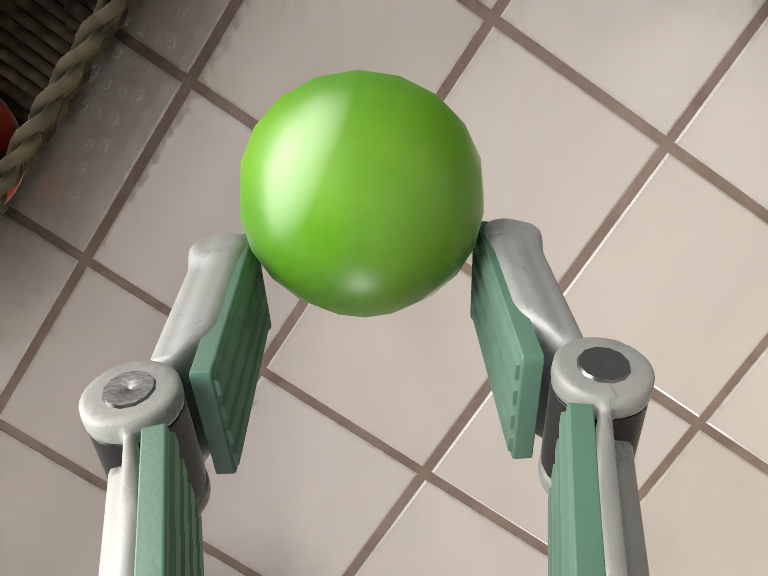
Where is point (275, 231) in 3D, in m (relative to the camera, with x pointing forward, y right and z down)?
(0.119, -0.019, -0.010)

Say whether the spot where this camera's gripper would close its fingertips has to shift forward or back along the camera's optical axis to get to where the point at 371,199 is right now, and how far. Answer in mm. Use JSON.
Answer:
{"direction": "back", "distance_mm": 24}

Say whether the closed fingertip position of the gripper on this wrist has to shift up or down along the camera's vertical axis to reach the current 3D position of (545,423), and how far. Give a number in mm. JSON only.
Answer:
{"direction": "down", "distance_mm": 17}

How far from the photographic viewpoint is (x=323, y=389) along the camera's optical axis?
1.246 ft

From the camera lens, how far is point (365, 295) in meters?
0.123

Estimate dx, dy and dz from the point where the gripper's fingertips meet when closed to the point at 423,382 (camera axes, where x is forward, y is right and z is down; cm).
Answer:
(24.2, 2.5, 4.8)

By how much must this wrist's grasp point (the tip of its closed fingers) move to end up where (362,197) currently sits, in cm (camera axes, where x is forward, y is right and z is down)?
(-2.4, 0.0, -2.0)

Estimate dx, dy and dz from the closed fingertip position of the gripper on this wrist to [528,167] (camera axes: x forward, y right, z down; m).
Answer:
(0.218, 0.079, -0.068)

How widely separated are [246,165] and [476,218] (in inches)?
1.73

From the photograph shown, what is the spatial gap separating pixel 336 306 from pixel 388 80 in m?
0.042

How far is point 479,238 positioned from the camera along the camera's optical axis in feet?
0.450

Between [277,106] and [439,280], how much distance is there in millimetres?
44

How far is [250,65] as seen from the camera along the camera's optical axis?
346 millimetres

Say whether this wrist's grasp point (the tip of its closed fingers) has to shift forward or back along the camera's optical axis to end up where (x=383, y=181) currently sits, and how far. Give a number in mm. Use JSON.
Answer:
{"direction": "back", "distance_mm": 24}

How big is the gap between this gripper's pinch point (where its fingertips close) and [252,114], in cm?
24.4

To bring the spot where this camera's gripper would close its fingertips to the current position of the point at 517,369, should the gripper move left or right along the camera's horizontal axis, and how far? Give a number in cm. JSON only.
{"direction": "right", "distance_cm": 2.4}

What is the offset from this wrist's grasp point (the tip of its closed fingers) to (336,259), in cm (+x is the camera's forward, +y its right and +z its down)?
(-2.0, -0.5, -1.0)

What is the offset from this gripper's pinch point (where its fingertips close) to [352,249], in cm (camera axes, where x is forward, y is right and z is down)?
(-2.1, -0.2, -1.1)

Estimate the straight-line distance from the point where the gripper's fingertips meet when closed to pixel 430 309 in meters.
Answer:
0.236

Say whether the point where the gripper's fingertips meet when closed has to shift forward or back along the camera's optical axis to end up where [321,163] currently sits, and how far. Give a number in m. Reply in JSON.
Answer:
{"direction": "back", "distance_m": 0.024}
